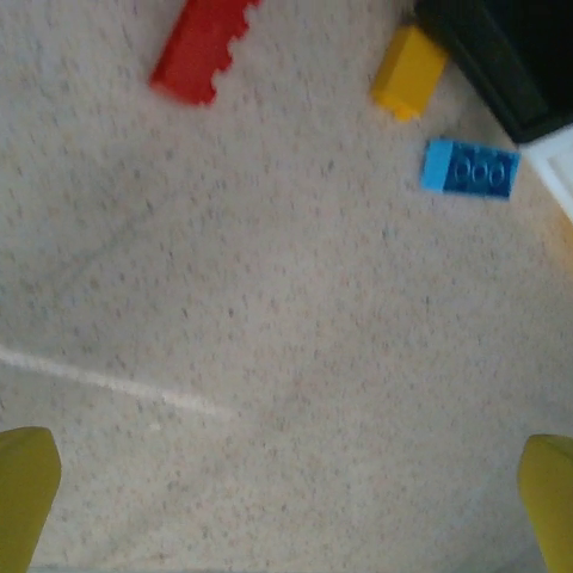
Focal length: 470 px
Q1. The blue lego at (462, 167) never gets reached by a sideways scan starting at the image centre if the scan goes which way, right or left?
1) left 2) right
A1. 1) left

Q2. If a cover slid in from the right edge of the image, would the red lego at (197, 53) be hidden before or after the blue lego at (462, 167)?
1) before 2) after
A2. 2) after

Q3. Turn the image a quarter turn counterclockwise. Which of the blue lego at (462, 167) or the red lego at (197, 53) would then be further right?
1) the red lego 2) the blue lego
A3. 2) the blue lego

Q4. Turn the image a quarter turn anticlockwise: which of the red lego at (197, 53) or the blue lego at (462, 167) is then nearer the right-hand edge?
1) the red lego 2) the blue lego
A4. 2) the blue lego

